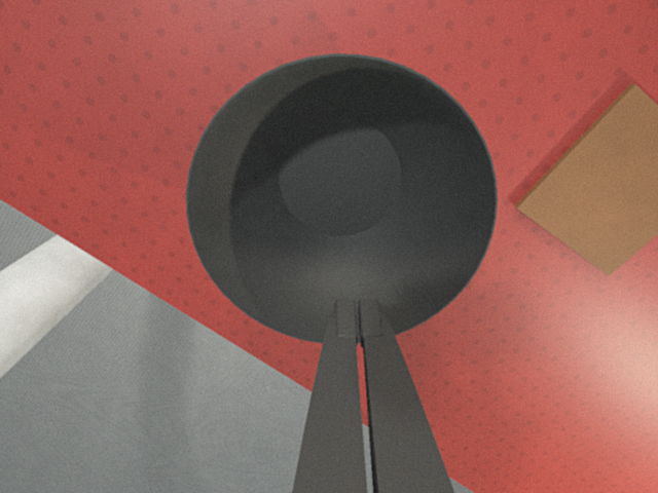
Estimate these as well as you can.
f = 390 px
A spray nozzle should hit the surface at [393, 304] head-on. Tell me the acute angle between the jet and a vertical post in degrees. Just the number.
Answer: 75
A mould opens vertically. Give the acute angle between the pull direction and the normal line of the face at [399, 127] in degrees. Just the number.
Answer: 49
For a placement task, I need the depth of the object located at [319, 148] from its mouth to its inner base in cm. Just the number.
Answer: 7
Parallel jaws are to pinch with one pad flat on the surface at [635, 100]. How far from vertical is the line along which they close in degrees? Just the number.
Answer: 0
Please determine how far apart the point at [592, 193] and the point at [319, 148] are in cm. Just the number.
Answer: 17
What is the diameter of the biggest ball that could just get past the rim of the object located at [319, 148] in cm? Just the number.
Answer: 14
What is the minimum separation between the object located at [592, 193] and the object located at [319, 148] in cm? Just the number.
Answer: 6
